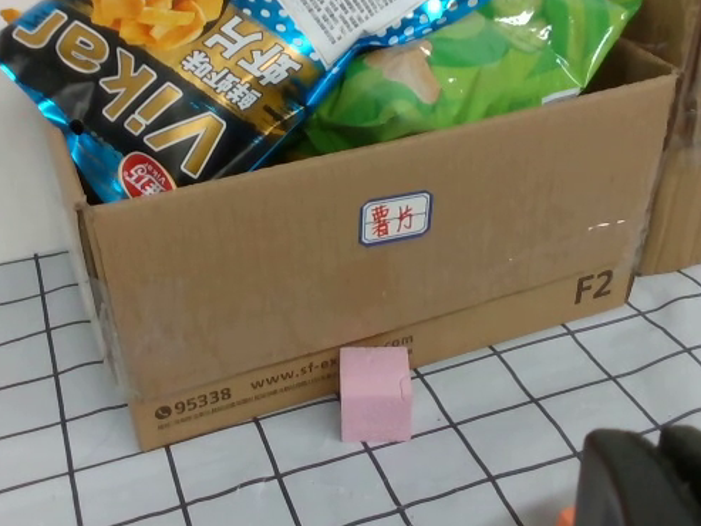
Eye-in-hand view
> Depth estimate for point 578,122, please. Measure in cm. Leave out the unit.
42.4
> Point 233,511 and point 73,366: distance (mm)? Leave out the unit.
147
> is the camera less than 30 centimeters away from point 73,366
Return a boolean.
False
